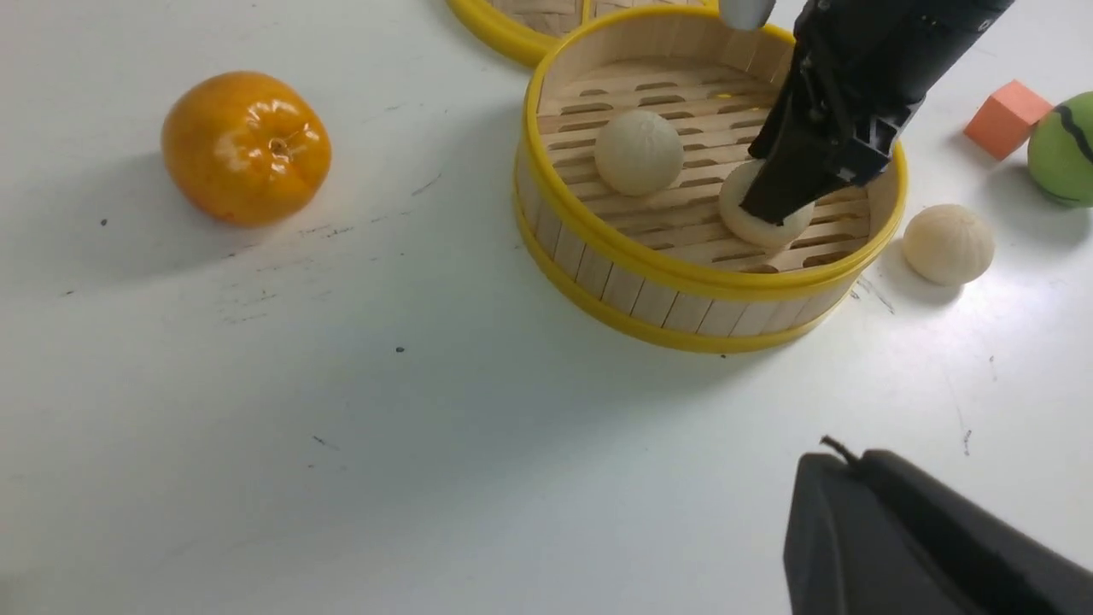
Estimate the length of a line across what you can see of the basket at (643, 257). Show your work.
Physical size ≈ 21.7 cm
Edge pixels: (559, 46), (827, 314)
Size in pixels = √((827 - 559)² + (314 - 46)²) = 379 px
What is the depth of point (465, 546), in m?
0.349
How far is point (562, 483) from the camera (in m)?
0.371
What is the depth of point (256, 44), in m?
0.513
